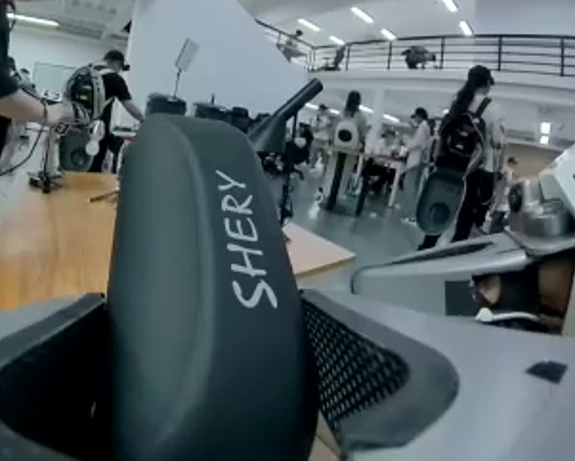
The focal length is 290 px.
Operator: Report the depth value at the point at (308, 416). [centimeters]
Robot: 8.4 cm
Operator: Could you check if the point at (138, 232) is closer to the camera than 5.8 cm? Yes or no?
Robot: No
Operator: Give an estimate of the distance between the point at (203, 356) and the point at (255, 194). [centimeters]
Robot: 5.8 cm
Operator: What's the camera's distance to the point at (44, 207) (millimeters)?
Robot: 679 mm
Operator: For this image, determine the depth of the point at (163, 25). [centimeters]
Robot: 291.5 cm
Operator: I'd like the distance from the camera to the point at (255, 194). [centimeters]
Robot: 10.8 cm
